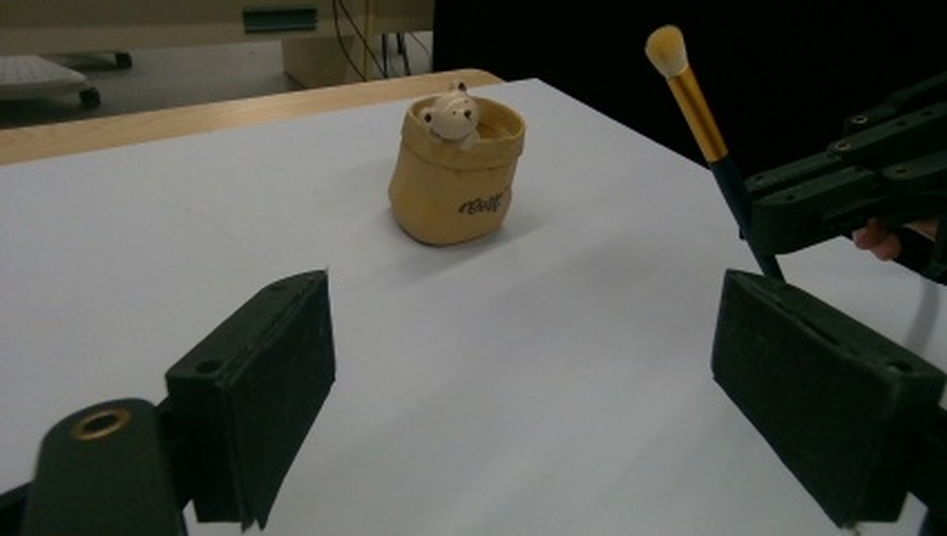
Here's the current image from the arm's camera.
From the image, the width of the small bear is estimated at 3.0 cm.
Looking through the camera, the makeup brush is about 14.7 cm away.
